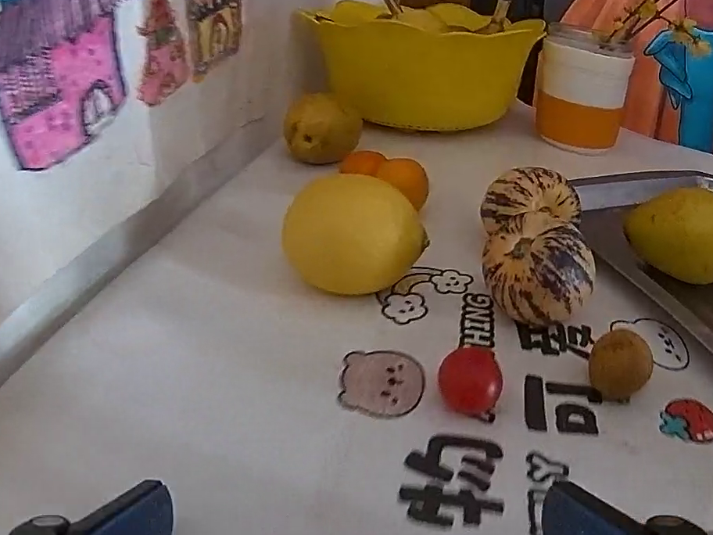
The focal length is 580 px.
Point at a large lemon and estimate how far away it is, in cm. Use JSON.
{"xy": [354, 235], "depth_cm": 23.6}
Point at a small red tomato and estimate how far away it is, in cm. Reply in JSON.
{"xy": [471, 381], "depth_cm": 19.7}
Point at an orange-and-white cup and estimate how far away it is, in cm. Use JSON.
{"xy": [580, 80], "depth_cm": 41.7}
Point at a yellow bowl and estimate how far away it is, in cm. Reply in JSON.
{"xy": [398, 73], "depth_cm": 40.4}
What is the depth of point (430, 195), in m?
0.359
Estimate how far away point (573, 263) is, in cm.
21.7
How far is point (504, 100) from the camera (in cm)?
44.9
